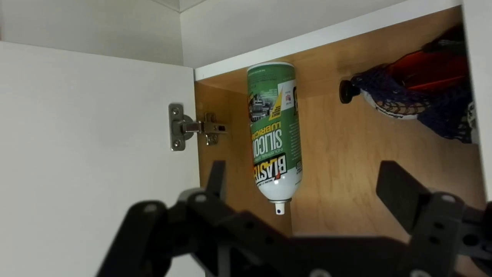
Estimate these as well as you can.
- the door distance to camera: 13in
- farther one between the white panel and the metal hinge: The metal hinge
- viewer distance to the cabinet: 23in
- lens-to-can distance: 14in
